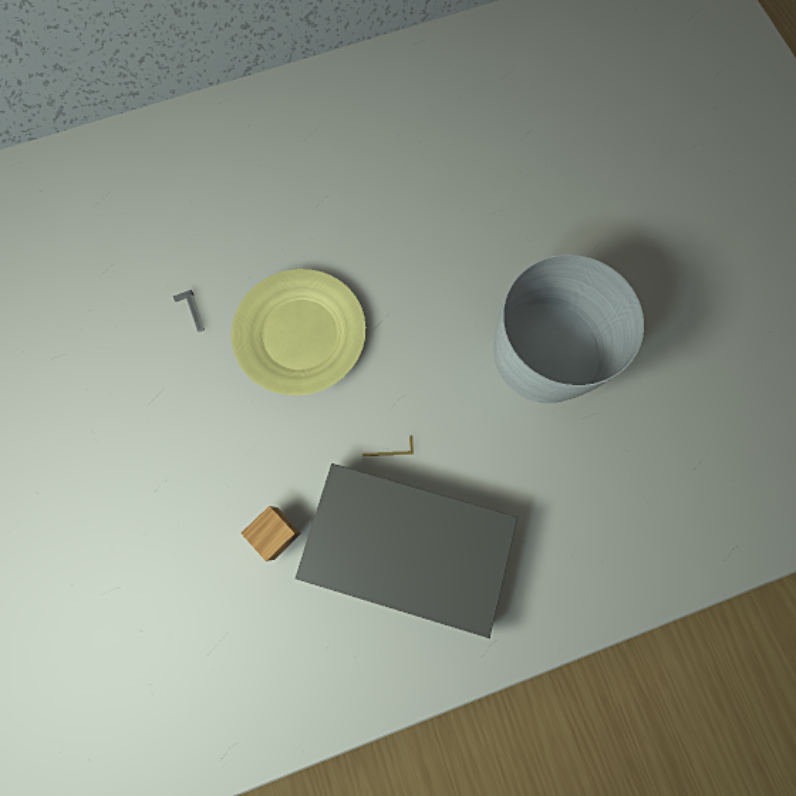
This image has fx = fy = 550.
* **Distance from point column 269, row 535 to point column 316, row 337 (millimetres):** 221
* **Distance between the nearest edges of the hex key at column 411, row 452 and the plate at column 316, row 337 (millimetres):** 80
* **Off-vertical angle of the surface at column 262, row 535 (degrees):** 90
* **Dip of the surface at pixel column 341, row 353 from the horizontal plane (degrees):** 22
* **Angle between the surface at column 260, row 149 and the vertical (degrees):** 90
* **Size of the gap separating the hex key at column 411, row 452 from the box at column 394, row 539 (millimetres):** 19
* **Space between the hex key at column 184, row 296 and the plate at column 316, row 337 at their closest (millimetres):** 37
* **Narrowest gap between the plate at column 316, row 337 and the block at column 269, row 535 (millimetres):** 118
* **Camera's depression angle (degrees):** 76
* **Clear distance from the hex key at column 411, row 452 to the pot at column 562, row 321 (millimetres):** 117
